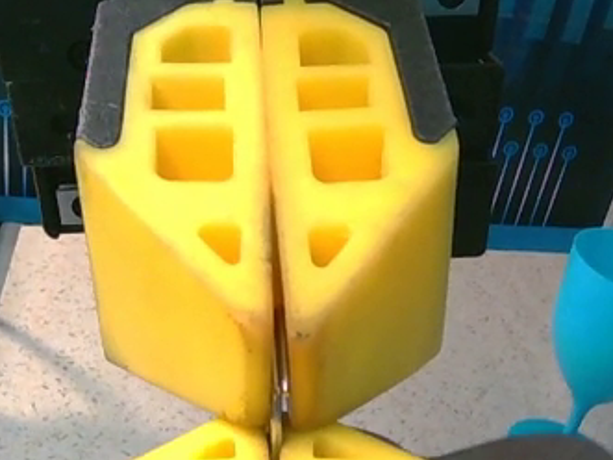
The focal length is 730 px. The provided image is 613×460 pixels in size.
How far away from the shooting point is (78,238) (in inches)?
26.36

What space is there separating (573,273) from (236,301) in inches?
16.23

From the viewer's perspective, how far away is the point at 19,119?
0.143 meters

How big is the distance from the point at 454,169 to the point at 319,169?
17mm

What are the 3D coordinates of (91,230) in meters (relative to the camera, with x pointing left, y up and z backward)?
(0.028, 0.000, -0.095)

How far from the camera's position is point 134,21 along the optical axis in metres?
0.109

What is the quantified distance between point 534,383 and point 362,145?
55.8 cm

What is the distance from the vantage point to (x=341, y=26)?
11.0 centimetres

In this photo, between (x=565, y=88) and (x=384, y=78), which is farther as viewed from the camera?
(x=565, y=88)

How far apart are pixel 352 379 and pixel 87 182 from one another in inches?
1.61

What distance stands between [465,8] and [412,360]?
81mm

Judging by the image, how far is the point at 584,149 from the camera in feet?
2.779

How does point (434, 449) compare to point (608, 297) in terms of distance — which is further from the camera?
point (434, 449)

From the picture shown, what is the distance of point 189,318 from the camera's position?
8.4 cm

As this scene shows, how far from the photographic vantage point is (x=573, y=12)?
75.4 centimetres

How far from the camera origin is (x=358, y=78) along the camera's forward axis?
10.3 cm

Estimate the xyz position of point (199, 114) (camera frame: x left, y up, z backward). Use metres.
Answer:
(0.015, 0.016, -0.097)

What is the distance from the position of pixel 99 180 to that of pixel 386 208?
36 millimetres

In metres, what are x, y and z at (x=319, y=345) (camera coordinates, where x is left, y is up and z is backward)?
(-0.001, -0.012, -0.078)

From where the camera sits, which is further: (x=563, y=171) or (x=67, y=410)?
(x=563, y=171)

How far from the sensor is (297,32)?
109 mm

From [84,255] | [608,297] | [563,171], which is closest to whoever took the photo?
[608,297]

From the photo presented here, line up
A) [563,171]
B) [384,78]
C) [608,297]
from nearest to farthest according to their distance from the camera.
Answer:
[384,78] → [608,297] → [563,171]
